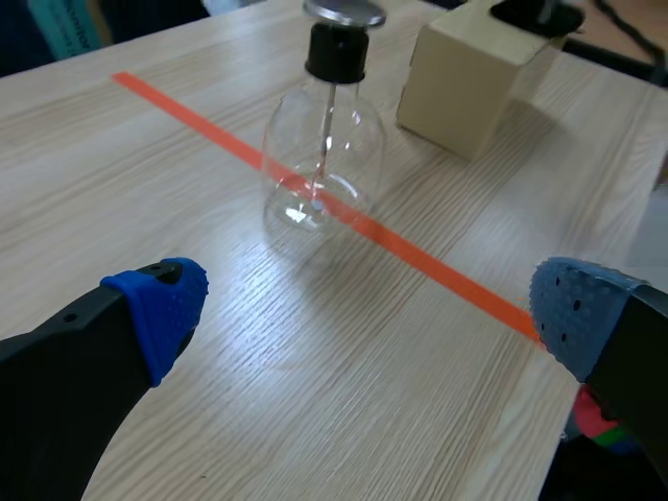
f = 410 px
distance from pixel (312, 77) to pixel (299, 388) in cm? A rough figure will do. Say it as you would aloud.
Nineteen centimetres
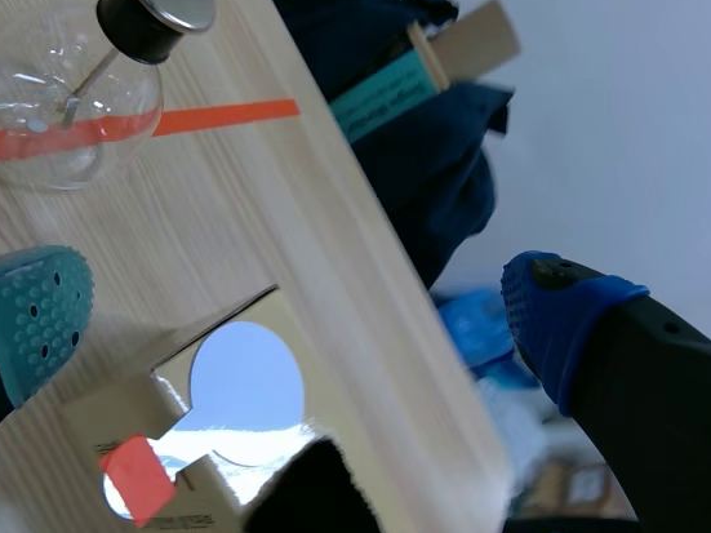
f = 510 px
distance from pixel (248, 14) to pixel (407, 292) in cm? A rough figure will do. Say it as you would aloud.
Thirty-six centimetres
